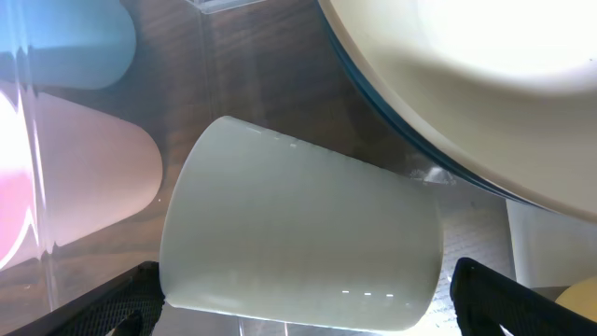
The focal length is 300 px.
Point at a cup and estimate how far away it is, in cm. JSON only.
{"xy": [301, 238], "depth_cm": 8.4}
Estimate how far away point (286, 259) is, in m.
0.083
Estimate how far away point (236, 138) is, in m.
0.089
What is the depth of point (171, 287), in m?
0.079
